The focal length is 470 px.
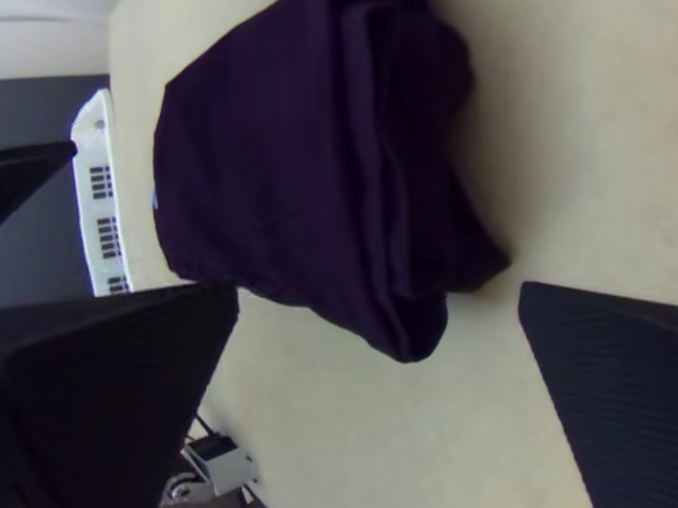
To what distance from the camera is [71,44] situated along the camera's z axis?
1102 mm

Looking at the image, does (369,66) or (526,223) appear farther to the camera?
(526,223)

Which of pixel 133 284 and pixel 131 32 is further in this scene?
pixel 133 284

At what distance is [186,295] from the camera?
8.8 cm

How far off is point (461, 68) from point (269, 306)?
0.28 metres

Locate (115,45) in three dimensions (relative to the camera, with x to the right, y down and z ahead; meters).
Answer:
(-0.380, -0.326, 0.659)

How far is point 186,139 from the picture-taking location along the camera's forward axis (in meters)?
0.30

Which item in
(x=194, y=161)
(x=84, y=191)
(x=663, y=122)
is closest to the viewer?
(x=663, y=122)

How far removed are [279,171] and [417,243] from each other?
0.09m

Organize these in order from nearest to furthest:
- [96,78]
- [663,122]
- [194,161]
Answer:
1. [663,122]
2. [194,161]
3. [96,78]

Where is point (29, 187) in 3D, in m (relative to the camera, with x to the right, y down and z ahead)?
(-0.192, -0.032, 0.243)

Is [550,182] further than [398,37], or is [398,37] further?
[550,182]

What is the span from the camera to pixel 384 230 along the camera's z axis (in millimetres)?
197

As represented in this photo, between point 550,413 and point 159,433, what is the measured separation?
22.2 cm

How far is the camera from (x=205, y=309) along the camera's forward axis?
0.311 feet

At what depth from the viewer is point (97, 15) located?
940 millimetres

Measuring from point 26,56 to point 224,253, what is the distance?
130.0cm

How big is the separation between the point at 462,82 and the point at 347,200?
8.7 centimetres

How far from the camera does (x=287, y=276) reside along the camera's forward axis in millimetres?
267

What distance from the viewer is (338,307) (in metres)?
0.24

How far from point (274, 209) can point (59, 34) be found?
117.3 centimetres

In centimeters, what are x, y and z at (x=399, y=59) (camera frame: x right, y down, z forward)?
(2.5, -8.1, 18.2)

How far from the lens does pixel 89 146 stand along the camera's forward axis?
101.4 centimetres
